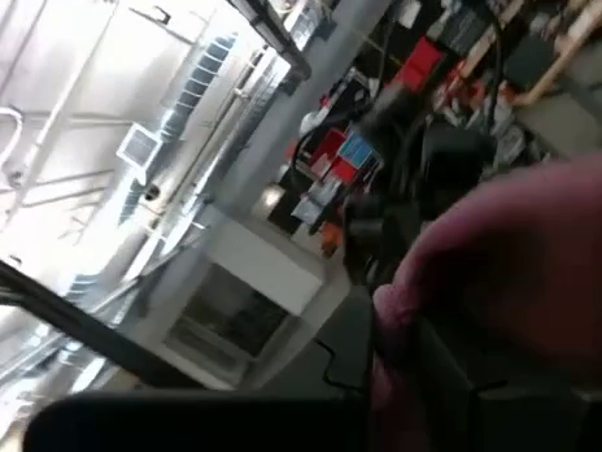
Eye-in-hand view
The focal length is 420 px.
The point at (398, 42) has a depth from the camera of 4.57m.
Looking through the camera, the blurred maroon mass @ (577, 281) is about 0.08m away.
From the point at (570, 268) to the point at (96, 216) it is 4.49m.
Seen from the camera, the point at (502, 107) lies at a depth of 2.03m.
